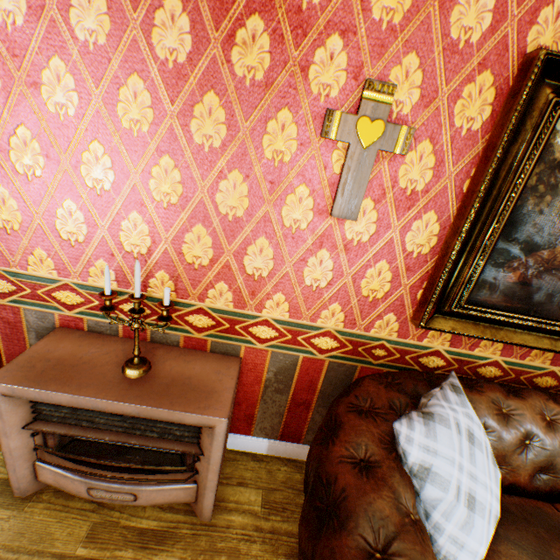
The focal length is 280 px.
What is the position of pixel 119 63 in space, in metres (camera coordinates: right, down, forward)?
(-0.74, -1.00, 1.29)

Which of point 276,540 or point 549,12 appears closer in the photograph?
point 549,12

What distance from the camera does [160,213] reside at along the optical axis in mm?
1548

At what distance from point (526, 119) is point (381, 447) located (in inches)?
65.3

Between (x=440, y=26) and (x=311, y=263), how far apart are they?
3.96 ft

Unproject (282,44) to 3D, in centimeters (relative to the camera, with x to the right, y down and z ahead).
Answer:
(1, -106, 125)

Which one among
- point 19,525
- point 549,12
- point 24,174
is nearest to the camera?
point 549,12

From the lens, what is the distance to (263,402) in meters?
2.06

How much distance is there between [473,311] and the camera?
1.68 m

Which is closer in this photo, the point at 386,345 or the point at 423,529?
the point at 423,529

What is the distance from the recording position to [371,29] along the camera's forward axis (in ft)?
4.03

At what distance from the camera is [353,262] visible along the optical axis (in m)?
1.64

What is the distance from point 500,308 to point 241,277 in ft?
5.20

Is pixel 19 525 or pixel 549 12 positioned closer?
pixel 549 12

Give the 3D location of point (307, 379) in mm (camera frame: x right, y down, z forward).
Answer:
(194, 698, 1969)

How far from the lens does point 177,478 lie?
169 cm

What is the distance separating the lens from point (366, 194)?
149cm

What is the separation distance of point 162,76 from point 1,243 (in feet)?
4.40

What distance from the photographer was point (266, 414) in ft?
6.89

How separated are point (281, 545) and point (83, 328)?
1.86m

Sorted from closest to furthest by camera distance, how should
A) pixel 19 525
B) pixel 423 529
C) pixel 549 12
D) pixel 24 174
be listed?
pixel 423 529, pixel 549 12, pixel 24 174, pixel 19 525

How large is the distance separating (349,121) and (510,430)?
1.97m

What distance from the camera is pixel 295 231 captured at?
157cm
